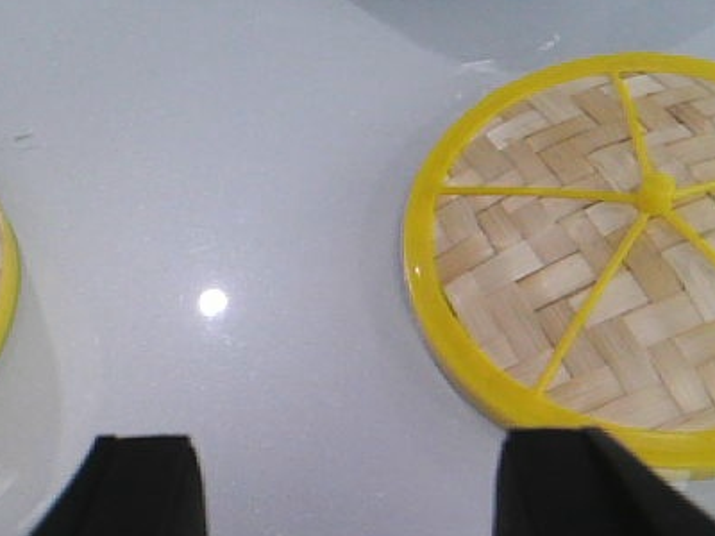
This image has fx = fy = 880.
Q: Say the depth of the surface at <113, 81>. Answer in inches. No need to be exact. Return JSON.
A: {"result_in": 20}
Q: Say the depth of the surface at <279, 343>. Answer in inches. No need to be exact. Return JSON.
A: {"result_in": 16}
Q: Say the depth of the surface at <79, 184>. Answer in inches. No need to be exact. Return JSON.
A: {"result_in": 19}
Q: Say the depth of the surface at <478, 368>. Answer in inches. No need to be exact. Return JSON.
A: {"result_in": 15}
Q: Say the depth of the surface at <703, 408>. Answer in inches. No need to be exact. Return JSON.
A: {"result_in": 14}
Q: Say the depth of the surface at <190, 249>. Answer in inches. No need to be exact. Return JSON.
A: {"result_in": 18}
